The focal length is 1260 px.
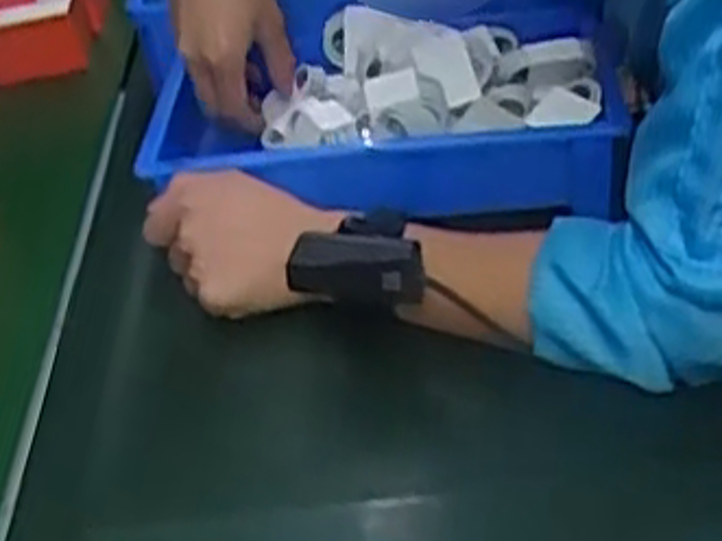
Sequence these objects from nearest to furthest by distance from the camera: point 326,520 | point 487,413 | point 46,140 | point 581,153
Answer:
point 326,520
point 487,413
point 581,153
point 46,140

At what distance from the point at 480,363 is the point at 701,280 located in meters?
0.136

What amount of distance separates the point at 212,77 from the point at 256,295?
19.4 cm

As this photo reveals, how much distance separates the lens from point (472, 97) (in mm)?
862

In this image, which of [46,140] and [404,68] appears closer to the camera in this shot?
[404,68]

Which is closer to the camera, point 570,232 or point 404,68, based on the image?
point 570,232

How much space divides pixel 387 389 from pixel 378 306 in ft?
0.155

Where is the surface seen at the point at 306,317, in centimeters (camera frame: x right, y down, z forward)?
(-3.1, 2.7, 73.6)

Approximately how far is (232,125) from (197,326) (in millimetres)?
176

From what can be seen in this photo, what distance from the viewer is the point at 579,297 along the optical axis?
0.654 meters

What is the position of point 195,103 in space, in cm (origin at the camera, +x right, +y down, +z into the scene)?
(-11.4, -11.5, 88.7)

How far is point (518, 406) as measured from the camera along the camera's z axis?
26.62 inches

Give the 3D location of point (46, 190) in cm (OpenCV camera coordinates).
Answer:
(-29.4, -7.4, 120.4)

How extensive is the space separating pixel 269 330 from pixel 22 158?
0.527 meters

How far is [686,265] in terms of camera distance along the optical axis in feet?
2.034

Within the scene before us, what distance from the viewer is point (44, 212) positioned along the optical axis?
3.994ft

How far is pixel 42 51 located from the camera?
113.3cm

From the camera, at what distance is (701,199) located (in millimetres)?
608

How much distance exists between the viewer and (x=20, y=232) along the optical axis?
4.012 ft

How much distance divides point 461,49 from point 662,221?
0.292m

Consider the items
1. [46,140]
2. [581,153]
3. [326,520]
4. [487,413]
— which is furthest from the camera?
[46,140]

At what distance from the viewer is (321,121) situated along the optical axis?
850 mm
